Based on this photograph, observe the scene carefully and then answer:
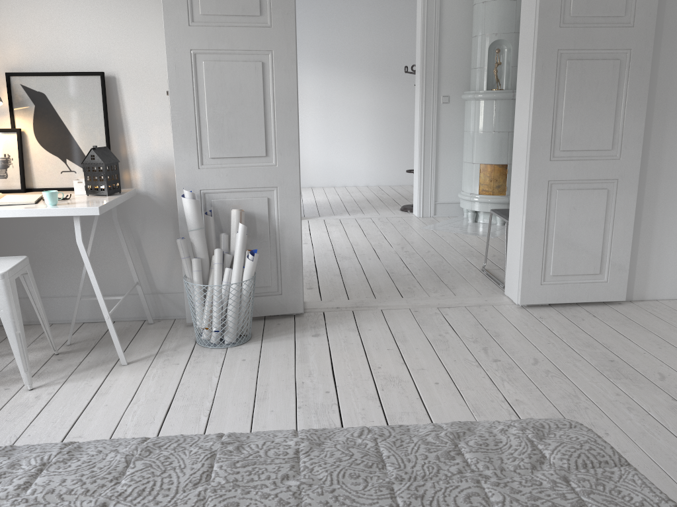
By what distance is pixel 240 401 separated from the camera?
2.45 meters

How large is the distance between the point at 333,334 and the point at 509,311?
43.3 inches

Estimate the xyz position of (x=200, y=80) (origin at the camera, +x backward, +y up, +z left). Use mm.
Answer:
(-3031, 883, 713)

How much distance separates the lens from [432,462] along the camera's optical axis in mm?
995

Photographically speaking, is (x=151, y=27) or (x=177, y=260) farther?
(x=177, y=260)

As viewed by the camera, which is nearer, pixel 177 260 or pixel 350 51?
pixel 177 260

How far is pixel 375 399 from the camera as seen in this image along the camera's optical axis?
2460mm

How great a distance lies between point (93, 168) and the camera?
299 cm

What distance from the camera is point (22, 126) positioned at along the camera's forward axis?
3071 millimetres

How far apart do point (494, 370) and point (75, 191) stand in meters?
2.25

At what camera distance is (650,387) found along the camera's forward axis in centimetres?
254

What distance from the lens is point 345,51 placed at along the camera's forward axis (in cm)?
872

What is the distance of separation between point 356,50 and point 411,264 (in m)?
5.20

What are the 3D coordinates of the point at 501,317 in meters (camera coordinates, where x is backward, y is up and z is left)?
(-3.39, -0.38, -0.94)

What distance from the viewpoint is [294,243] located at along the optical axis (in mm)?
3338

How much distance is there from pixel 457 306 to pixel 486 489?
271cm

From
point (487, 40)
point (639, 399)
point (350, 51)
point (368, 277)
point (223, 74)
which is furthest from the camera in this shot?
point (350, 51)

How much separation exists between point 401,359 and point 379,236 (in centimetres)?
283

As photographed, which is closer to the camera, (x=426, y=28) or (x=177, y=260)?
(x=177, y=260)

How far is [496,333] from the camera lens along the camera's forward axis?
3168mm

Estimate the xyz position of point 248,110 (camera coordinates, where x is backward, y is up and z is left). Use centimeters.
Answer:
(-311, 75, 48)

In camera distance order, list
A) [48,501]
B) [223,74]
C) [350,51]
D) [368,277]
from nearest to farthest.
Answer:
1. [48,501]
2. [223,74]
3. [368,277]
4. [350,51]

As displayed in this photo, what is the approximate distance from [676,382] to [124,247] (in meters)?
2.82
